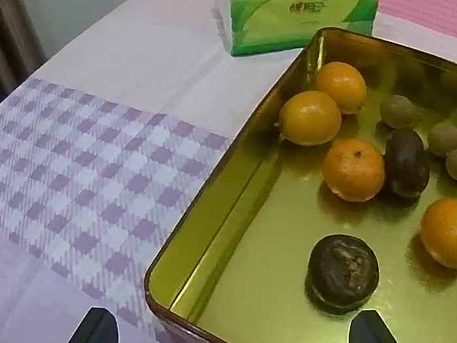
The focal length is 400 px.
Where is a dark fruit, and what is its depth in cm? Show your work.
Position in the image: (341, 271)
Edges: (337, 313), (348, 235)
Size in the image = √((348 - 337)² + (313 - 235)²) = 79 px
Real size ≈ 4.0 cm
Distance from the camera = focal length × real size / size in the image = 400 × 4.0 / 79 = 20.3 cm
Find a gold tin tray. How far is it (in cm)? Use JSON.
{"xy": [228, 274], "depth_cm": 22.2}
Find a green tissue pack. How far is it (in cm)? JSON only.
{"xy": [271, 1], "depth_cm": 29.7}
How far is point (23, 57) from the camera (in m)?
0.979
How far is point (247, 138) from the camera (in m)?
0.221
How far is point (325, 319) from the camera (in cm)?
20.4
